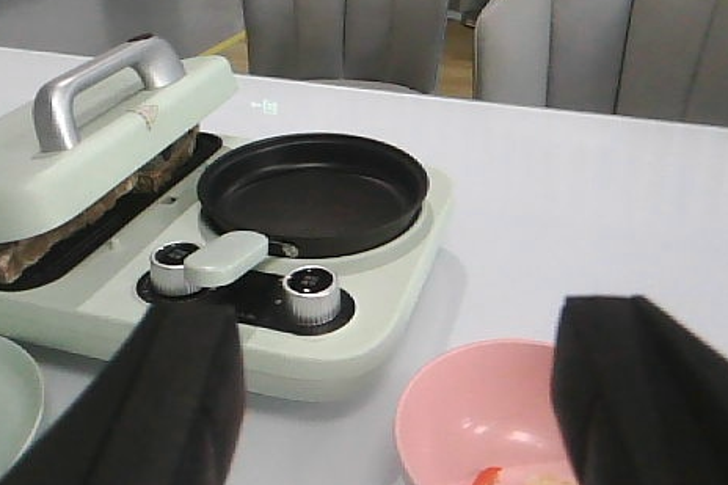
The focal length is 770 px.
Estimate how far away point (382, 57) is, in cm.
185.5
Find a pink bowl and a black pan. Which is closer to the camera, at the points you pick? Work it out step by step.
Pink bowl: pixel (476, 407), depth ≈ 41.4 cm
Black pan: pixel (327, 195), depth ≈ 57.9 cm
Depths: 41.4 < 57.9
Closer: pink bowl
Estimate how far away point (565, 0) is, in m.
1.309
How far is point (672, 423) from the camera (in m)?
0.080
